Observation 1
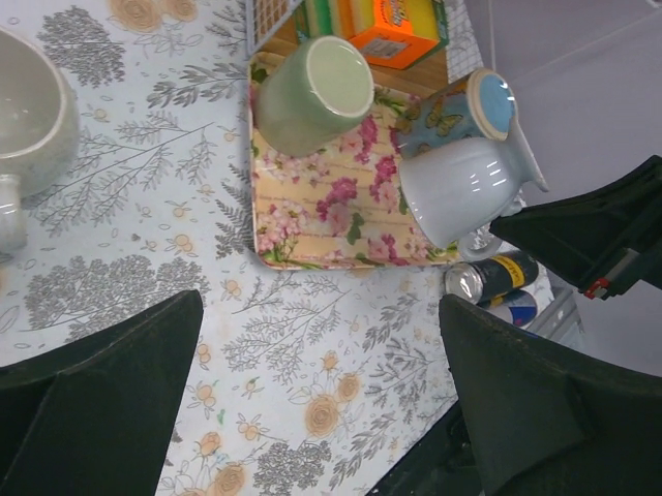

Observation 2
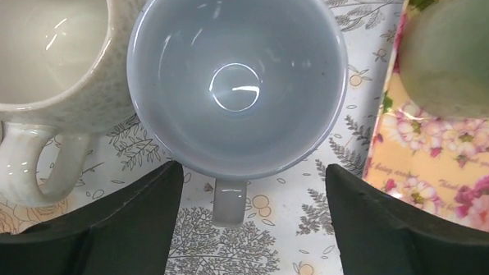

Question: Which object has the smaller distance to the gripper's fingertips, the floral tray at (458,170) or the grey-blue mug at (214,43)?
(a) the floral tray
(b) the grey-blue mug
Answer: b

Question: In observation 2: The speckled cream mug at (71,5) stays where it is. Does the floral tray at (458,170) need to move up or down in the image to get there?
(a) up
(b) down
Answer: a

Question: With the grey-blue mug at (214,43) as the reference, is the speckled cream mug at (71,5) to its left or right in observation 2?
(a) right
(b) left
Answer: b

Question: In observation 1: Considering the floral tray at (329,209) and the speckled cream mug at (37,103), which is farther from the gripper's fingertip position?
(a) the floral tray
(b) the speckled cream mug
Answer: a

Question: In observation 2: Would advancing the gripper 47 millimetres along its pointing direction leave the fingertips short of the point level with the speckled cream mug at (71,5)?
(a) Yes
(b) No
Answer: a

